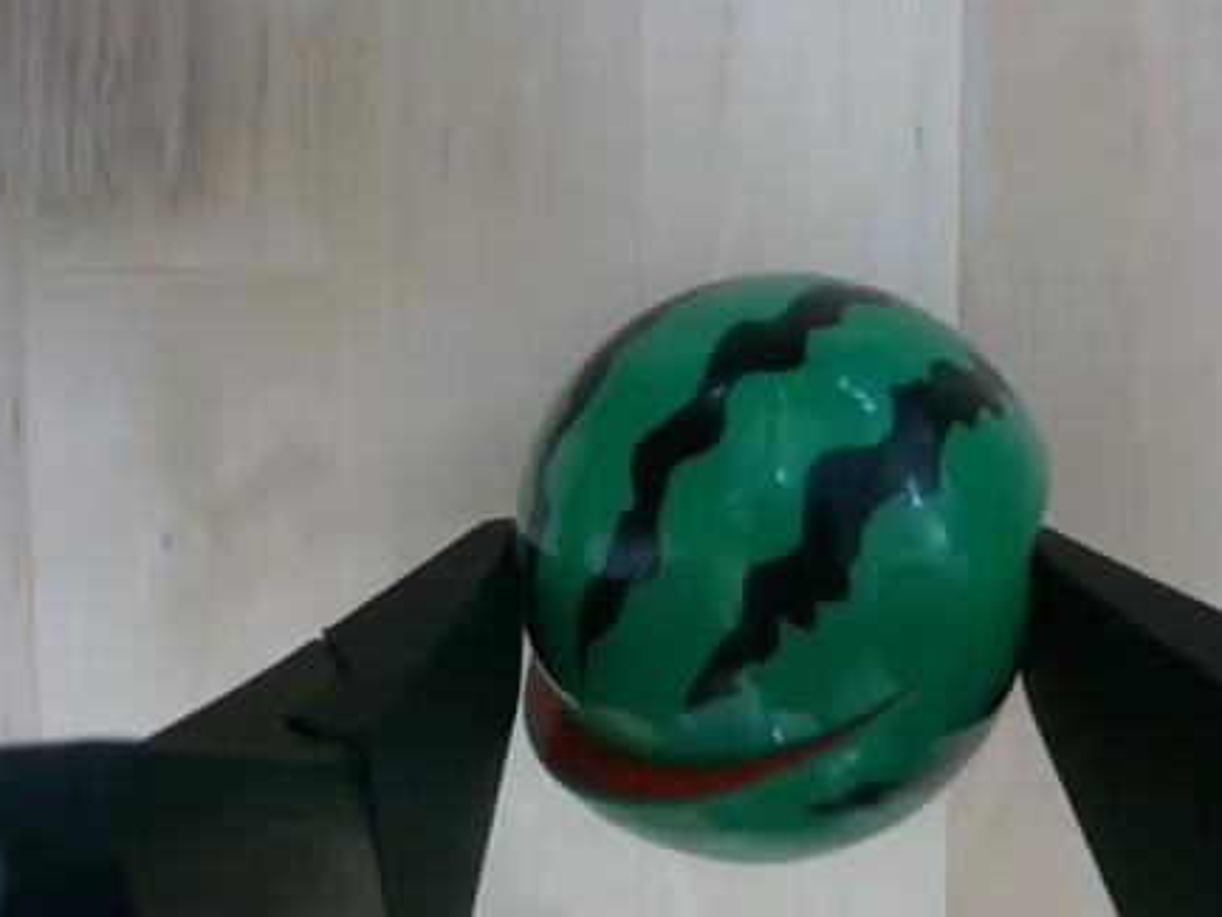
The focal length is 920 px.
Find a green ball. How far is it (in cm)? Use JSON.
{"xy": [788, 483], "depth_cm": 8.5}
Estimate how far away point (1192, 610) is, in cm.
8.2
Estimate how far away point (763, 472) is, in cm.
8.6
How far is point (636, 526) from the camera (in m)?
0.09
